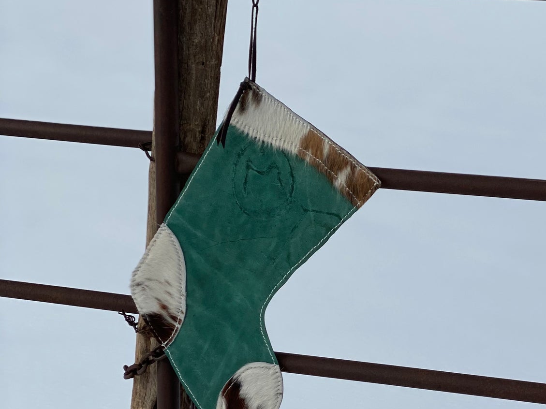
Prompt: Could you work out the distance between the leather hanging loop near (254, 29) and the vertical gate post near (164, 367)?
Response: 0.53 m.

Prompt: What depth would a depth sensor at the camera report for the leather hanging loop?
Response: 1.88 m.

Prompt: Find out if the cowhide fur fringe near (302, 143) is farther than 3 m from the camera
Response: Nope.

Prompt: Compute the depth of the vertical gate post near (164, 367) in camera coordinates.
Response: 2.03 m.

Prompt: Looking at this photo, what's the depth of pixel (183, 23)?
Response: 1.95 m.

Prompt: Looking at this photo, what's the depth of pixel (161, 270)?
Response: 1.96 m.

